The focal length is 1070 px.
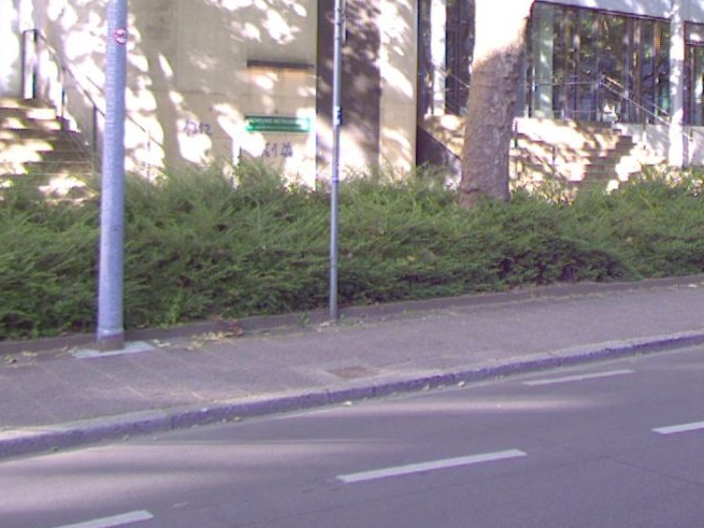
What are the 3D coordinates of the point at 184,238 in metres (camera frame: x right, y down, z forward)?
(-1.41, -0.23, 9.42)

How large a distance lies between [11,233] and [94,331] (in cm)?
110

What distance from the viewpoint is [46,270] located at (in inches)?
337

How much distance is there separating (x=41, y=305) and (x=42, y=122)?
851 cm

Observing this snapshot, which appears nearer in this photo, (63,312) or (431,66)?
(63,312)

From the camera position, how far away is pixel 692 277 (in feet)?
40.2

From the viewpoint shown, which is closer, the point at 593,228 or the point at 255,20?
the point at 593,228

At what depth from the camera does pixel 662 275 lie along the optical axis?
39.2 ft

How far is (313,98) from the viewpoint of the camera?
18527mm

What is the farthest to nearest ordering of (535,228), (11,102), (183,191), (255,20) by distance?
(255,20), (11,102), (535,228), (183,191)

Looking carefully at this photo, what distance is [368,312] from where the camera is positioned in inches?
384

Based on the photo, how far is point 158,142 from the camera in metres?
17.1

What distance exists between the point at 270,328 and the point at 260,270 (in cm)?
59

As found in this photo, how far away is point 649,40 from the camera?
35585mm

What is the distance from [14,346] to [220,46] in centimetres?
1021

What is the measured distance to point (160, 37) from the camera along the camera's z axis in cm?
1697

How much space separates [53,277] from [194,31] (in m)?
9.36

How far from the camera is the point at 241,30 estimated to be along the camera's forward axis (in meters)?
17.7

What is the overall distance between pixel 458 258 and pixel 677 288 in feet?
9.04

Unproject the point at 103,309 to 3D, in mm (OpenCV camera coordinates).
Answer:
(-1816, 308, 8296)

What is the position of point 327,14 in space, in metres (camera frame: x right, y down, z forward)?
(-0.43, -4.19, 18.54)

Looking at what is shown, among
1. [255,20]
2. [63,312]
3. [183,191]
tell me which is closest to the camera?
[63,312]
